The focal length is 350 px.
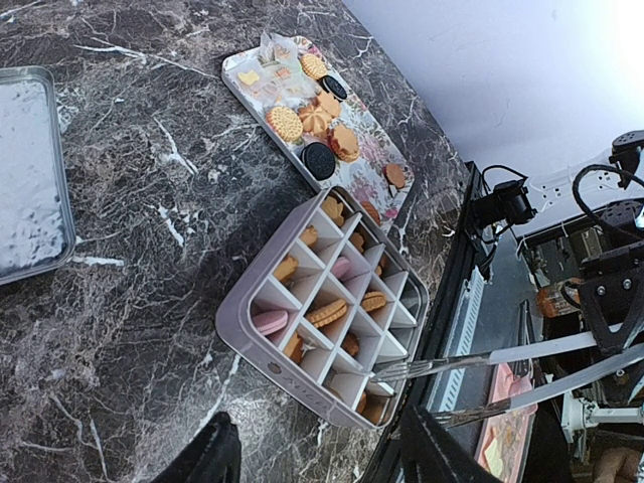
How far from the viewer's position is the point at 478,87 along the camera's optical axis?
0.72 meters

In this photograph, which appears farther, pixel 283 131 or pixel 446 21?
pixel 446 21

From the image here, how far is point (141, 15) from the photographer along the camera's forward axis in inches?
12.19

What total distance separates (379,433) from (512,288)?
1.973 feet

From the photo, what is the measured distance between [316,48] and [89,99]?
36.1cm

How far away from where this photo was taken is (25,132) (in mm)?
203

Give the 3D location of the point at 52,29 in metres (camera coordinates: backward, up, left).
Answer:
(-0.233, 0.216, 0.264)

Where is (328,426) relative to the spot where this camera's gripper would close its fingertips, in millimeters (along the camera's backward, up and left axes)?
(-219, -128, -12)

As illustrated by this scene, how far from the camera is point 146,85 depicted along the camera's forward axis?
0.967ft

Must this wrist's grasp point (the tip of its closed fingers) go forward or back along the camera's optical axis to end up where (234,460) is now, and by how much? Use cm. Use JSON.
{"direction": "back", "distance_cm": 1.9}

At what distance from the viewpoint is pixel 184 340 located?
253 mm

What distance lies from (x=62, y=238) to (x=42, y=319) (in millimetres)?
61

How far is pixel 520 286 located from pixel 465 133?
1.425ft

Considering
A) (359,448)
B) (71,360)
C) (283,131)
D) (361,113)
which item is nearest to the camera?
(71,360)

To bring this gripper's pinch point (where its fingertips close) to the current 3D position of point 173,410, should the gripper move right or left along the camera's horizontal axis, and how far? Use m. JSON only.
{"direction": "left", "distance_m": 0.109}

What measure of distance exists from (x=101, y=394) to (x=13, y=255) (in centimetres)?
11.8

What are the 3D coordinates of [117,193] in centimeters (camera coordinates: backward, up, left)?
(-25.1, 4.0, 16.1)

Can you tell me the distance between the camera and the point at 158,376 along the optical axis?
0.23m

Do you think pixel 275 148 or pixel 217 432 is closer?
pixel 217 432

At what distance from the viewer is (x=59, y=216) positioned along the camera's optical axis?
0.21 m

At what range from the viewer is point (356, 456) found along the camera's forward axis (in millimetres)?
318

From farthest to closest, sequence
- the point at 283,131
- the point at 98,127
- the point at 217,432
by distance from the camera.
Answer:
1. the point at 283,131
2. the point at 98,127
3. the point at 217,432

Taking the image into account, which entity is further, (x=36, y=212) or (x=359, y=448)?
(x=359, y=448)

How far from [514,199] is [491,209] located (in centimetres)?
6.9

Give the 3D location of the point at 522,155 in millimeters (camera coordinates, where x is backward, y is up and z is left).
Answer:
(-760, 225, -538)

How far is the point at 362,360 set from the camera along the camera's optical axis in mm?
312

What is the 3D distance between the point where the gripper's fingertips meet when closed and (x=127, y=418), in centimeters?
19.1
